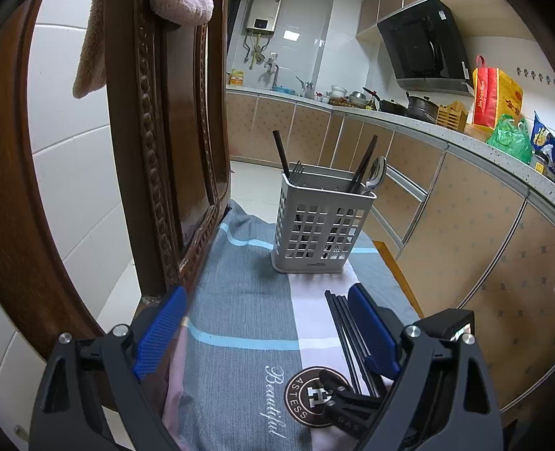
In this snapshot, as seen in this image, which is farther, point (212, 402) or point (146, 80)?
point (212, 402)

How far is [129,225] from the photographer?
0.471 ft

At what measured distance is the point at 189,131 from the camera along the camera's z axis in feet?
0.69

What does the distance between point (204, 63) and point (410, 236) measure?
0.92m

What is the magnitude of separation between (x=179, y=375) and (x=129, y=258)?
2.766ft

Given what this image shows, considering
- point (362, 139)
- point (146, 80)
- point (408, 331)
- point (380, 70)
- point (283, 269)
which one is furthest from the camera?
point (380, 70)

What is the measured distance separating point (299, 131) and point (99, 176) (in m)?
1.94

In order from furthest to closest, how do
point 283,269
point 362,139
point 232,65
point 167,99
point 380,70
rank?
1. point 232,65
2. point 380,70
3. point 362,139
4. point 283,269
5. point 167,99

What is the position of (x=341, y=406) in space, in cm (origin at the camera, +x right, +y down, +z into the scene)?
(5.8, 15.5, 13.6)

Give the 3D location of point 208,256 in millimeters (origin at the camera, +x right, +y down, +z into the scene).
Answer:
(-110, 50, 337)

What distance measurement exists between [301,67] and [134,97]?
8.856 ft

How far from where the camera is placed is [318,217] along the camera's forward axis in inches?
12.66

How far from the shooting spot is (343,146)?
1.65m

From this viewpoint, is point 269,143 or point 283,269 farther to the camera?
point 269,143

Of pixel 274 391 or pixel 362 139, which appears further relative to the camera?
pixel 362 139

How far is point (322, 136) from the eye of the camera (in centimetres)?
212.3

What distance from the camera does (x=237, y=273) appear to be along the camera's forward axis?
347mm

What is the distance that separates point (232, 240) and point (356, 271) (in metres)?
0.24

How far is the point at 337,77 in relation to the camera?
193.3 centimetres

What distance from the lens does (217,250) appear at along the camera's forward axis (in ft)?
1.19

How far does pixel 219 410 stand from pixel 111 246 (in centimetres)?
74.3

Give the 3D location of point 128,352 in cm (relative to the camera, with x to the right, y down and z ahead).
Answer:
(-5.4, 4.8, 5.8)

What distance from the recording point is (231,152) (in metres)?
2.19
